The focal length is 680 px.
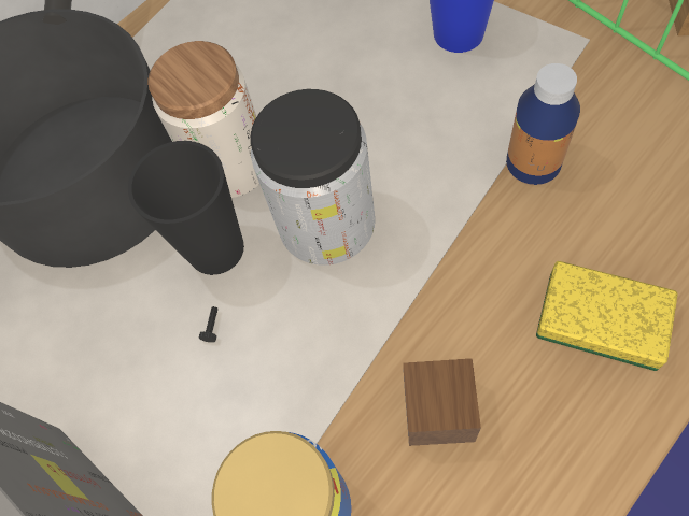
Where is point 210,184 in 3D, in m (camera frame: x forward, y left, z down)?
(0.559, 0.110, -0.061)

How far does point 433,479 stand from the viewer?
50.5 centimetres

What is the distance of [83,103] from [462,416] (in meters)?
0.490

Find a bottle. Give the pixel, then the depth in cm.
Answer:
[544,126], 53.4 cm

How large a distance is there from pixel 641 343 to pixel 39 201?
0.467 m

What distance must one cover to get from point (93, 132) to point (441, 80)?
1.146 ft

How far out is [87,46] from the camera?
63.0 centimetres

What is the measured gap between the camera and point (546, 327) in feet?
1.719

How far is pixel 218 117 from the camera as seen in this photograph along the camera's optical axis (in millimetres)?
528

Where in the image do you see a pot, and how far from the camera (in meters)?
(41, 133), 0.679 meters

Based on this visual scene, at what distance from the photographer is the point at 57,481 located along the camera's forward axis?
1.348 feet

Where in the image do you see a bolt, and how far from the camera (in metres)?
[208, 332], 0.557 metres

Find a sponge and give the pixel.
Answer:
[608,315]

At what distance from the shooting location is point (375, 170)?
62.8cm

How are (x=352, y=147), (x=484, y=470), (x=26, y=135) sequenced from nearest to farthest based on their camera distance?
(x=352, y=147) < (x=484, y=470) < (x=26, y=135)

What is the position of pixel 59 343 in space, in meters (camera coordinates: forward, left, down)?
(0.581, 0.243, 0.073)

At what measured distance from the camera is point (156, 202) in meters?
0.545

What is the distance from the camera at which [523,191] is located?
0.606 m

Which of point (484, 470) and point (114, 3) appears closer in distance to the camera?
point (484, 470)

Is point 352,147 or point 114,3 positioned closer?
point 352,147

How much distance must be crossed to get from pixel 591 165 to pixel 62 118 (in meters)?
0.516
